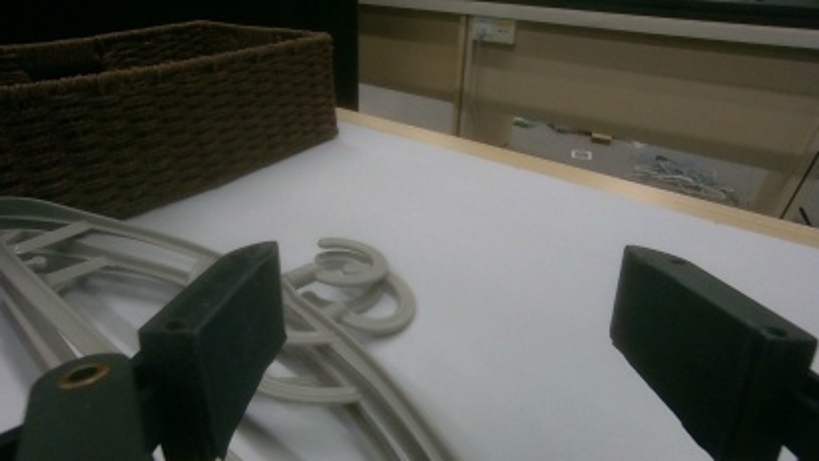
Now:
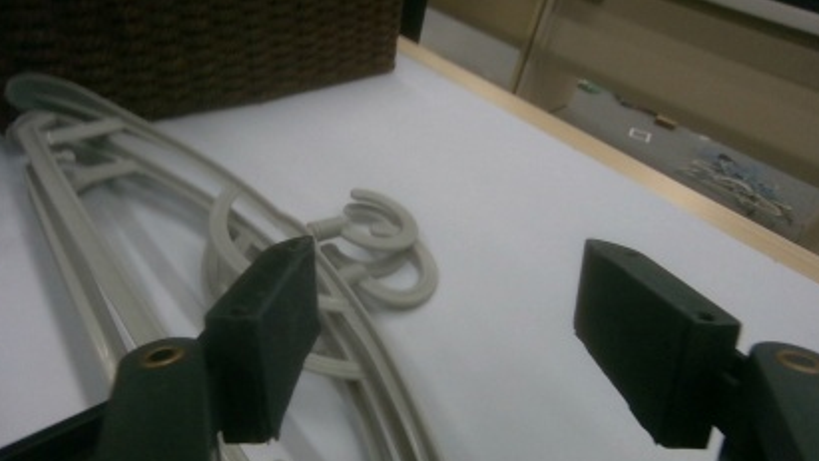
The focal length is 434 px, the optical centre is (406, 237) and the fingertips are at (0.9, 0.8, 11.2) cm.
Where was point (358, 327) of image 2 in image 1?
[347, 353]
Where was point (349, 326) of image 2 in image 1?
[338, 355]
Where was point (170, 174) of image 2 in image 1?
[142, 261]
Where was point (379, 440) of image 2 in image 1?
out of view
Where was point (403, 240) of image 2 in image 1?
[375, 273]
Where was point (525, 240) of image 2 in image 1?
[492, 253]
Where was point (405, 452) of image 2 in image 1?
out of view
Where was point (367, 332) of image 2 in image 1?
[358, 356]
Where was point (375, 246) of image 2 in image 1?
[349, 282]
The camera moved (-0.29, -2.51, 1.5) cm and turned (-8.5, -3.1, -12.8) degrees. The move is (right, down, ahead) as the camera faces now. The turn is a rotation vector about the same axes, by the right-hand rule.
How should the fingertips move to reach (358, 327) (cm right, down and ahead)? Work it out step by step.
In image 1: (347, 353)
Lens distortion: small
Without the rotation = (347, 353) rotated by (8.5, 3.1, 12.8) degrees = (355, 273)
Disparity in y = 273 - 327 = -54 px
Pixels from centre = 273 - 237 = 36 px
Depth = (focal length · move down - pixels from centre · move ahead) / disparity = (434 · (-2.51) - 36 · 1.5) / (-54) = (-1089.34 - 54) / (-54) = -1143.34 / (-54) = 21.2 cm
Right of the camera = (x - centre x) · depth / focal length = (358 - 406) · 21.2 / 434 = -2.3 cm
Down from the camera = (y - centre y) · depth / focal length = (327 - 237) · 21.2 / 434 = 4.4 cm
Offset = (right, down, depth) - fingertips = (-2.3, 4.4, 21.2) - (0.9, 0.8, 11.2) = (-3.2, 3.6, 10.0) cm
Between the fingers? no
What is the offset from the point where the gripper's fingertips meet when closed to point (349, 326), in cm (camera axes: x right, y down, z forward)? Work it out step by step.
In image 1: (338, 355)
Lens distortion: small
Without the rotation = (338, 355) rotated by (8.5, 3.1, 12.8) degrees = (347, 273)
Disparity in y = 273 - 326 = -53 px
Pixels from centre = 273 - 237 = 36 px
Depth = (focal length · move down - pixels from centre · move ahead) / disparity = (434 · (-2.51) - 36 · 1.5) / (-53) = (-1089.34 - 54) / (-53) = -1143.34 / (-53) = 21.6 cm
Right of the camera = (x - centre x) · depth / focal length = (349 - 406) · 21.6 / 434 = -2.8 cm
Down from the camera = (y - centre y) · depth / focal length = (326 - 237) · 21.6 / 434 = 4.4 cm
Offset = (right, down, depth) - fingertips = (-2.8, 4.4, 21.6) - (0.9, 0.8, 11.2) = (-3.7, 3.6, 10.4) cm
Between the fingers? no
